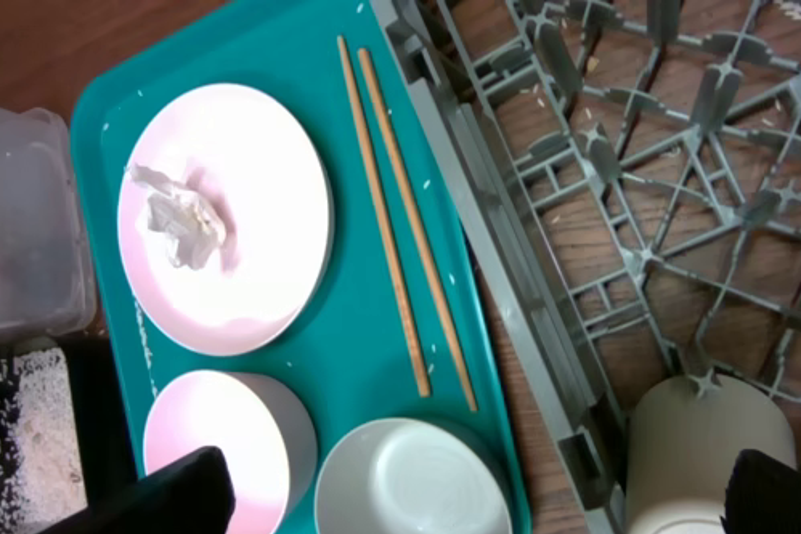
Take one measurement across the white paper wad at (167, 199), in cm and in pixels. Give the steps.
Actual size ≈ 8.1 cm
Opposite edges: (144, 165), (207, 256)
Size in pixels = √((207 - 144)² + (256 - 165)²) = 111 px
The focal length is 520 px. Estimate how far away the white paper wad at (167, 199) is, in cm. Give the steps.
Distance from the camera = focal length × actual size / size in pixels = 520 × 8.1 / 111 = 37.9 cm
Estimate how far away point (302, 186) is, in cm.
34.8
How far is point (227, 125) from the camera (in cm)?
37.1
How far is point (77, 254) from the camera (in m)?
0.418
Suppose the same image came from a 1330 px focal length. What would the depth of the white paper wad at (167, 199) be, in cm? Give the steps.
Distance from the camera = focal length × actual size / size in pixels = 1330 × 8.1 / 111 = 97.1 cm
